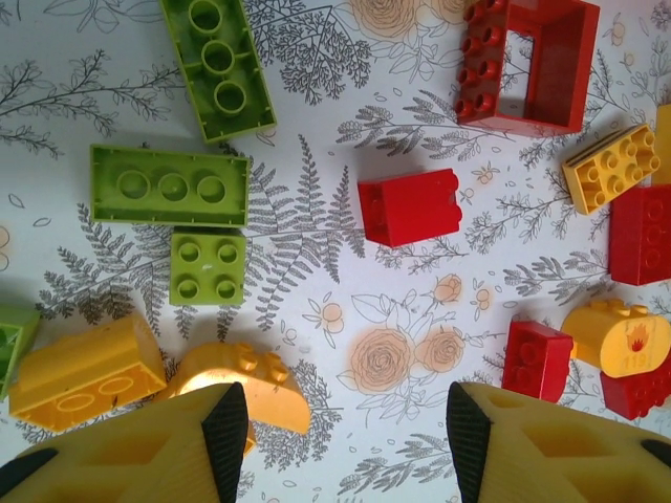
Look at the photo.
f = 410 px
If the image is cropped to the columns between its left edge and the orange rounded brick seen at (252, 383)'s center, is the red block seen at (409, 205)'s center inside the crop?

no

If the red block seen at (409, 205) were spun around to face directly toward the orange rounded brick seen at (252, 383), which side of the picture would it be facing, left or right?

left

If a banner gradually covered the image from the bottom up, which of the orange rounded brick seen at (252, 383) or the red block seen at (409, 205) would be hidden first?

the orange rounded brick

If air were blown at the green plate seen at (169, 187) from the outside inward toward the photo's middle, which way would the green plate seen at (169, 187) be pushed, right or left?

right

